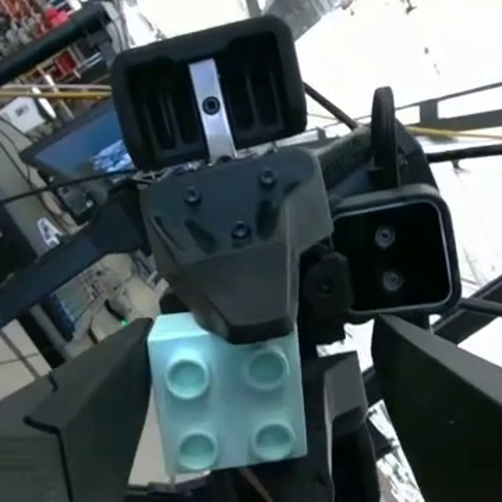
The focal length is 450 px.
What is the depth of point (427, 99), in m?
1.942
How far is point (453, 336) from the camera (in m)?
0.603
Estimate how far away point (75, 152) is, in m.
0.870
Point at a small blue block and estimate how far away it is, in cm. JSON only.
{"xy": [225, 384], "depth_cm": 9.5}
